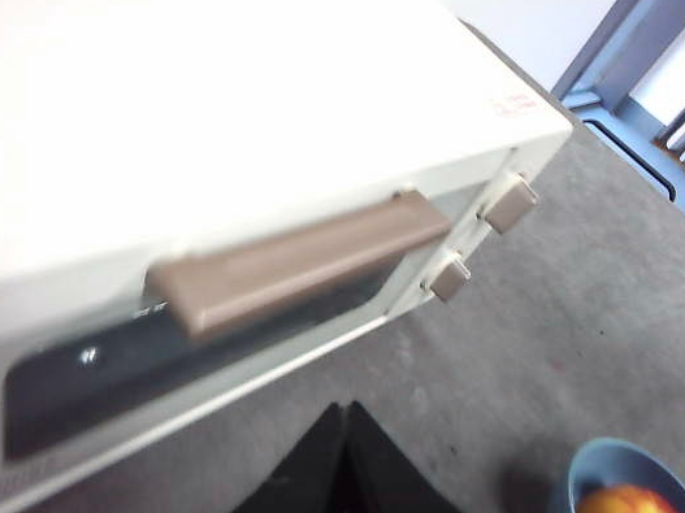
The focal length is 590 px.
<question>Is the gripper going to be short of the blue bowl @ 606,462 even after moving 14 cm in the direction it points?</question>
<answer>yes</answer>
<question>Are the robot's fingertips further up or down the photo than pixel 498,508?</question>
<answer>up</answer>
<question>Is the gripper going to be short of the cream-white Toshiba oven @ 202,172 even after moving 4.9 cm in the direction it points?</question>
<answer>yes</answer>
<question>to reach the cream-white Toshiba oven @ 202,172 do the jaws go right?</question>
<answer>no</answer>
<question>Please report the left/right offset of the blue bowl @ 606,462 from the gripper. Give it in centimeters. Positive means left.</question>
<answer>-18.6</answer>
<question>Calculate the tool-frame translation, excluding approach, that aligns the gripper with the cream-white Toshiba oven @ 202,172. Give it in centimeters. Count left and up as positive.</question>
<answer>(5.1, 3.3)</answer>
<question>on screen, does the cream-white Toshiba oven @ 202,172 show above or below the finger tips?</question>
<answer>above</answer>
